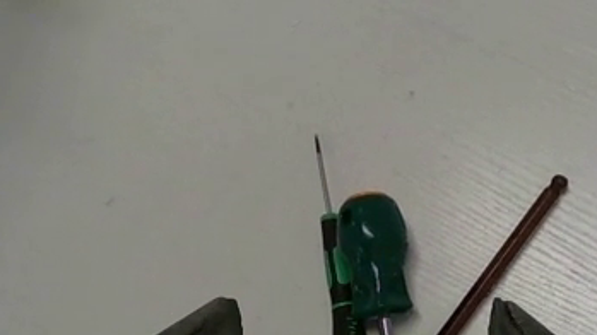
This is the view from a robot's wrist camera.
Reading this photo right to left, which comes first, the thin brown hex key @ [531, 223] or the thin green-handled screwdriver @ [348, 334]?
the thin brown hex key
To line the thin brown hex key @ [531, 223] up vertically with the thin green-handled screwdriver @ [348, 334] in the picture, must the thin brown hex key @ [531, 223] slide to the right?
no
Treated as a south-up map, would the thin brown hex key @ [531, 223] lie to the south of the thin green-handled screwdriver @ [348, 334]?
yes
